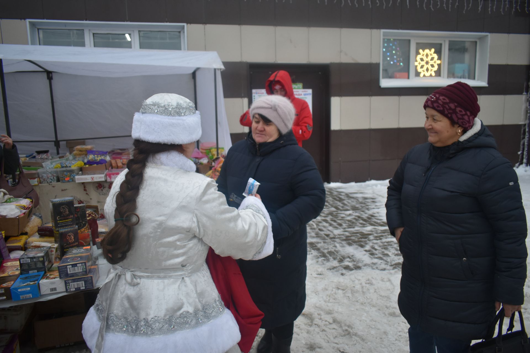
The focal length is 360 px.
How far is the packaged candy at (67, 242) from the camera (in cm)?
241.4
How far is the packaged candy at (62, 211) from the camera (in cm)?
240.0
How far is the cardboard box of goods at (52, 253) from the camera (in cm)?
239.6
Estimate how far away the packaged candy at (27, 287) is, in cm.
203.9
